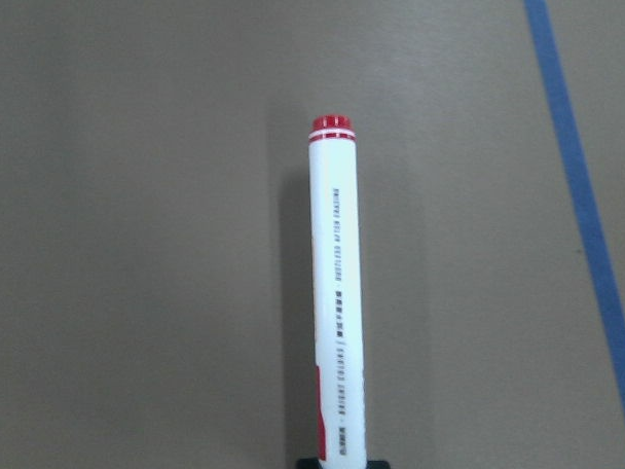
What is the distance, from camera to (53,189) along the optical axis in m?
0.182

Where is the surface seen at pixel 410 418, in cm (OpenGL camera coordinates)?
(3.7, -7.0, -18.2)

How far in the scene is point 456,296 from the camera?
0.189 metres

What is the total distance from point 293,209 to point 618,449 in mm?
158

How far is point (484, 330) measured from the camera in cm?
18.8

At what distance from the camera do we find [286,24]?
19.6cm

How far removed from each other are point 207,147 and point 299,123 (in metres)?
0.038

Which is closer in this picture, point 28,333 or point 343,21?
point 28,333

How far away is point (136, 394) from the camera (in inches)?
6.93

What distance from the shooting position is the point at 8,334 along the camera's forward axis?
175 mm

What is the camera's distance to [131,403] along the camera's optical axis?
0.576ft

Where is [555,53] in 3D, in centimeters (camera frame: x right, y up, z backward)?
(10.4, 7.7, -20.4)

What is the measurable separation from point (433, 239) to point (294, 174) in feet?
0.200

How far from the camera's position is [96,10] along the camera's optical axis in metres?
0.191

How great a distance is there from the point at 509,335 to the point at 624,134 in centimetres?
9.9

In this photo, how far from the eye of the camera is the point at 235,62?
193mm

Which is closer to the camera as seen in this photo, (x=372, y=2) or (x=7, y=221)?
(x=7, y=221)

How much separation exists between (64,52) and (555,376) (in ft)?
0.763

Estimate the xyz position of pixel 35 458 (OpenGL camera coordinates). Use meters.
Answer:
(-0.100, -0.081, -0.171)

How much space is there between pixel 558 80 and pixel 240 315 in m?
0.165
